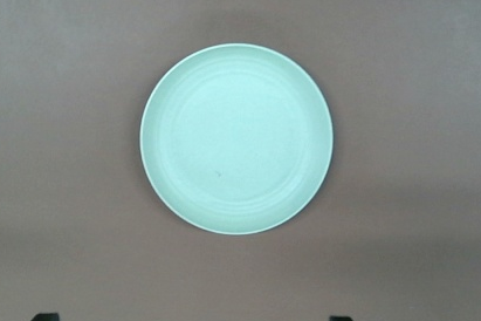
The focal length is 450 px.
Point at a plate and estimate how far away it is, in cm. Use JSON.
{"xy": [238, 124], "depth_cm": 55.4}
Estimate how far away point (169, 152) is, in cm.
55.3
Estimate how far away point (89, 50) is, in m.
0.55
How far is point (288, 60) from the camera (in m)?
0.53
